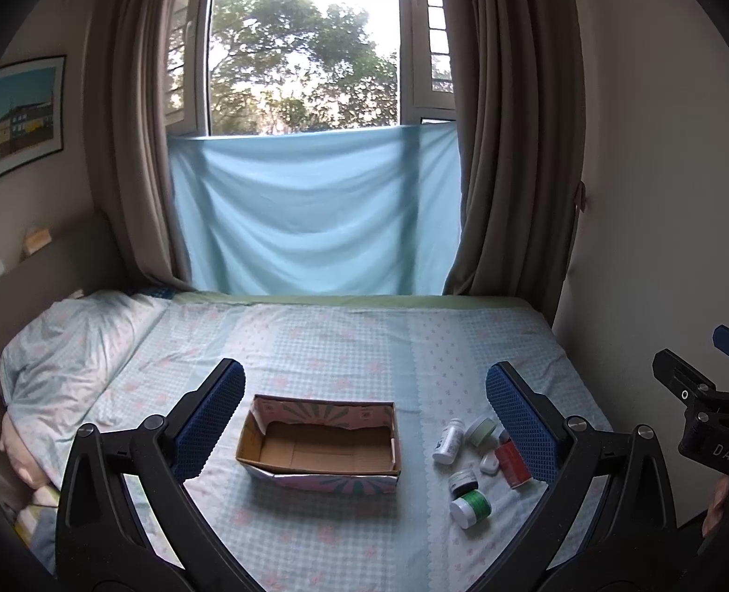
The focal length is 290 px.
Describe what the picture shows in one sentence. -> Two black gripper fingers with blue textured pads reach over a bed holding an open cardboard box and a group of small containers, with a curtained window behind.
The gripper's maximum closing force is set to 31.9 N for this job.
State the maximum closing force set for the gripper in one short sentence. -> The maximum closing force is 31.9 N.
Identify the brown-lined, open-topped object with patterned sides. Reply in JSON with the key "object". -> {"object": "cardboard box"}
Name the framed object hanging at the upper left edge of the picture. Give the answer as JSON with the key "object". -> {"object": "framed picture"}
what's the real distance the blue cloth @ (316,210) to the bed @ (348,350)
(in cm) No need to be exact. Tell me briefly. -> ~61 cm
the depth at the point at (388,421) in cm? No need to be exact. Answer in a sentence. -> The point at (388,421) sits about 61 cm away.
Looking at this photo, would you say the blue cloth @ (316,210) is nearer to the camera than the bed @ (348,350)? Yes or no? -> No.
